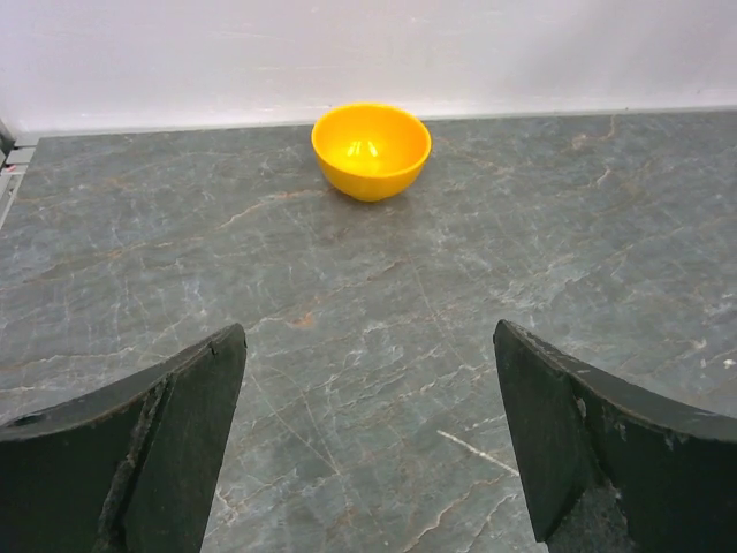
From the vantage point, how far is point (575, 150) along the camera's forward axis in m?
0.532

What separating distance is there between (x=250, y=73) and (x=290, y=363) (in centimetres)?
34.3

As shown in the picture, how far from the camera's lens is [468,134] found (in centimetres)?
53.5

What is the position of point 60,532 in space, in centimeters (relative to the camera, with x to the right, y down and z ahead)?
(-4.6, 3.7, 6.5)

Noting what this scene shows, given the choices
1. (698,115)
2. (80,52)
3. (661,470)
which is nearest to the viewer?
(661,470)

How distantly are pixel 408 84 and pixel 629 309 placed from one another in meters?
0.352

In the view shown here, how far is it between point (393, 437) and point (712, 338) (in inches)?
11.44

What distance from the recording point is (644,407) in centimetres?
8.4

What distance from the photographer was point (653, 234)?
1.491 ft

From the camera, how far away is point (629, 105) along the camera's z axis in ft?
2.037

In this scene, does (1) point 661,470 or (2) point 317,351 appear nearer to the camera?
(1) point 661,470

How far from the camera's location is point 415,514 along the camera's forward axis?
284 mm

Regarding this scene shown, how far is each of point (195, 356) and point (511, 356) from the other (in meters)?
0.088

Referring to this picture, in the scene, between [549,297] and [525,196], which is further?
[525,196]

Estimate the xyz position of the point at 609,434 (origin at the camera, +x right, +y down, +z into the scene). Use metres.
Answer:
(0.041, 0.027, 0.078)

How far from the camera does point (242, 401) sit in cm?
32.1

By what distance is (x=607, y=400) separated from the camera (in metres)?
0.085

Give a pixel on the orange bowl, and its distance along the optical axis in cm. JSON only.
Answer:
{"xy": [372, 151], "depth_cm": 46.3}
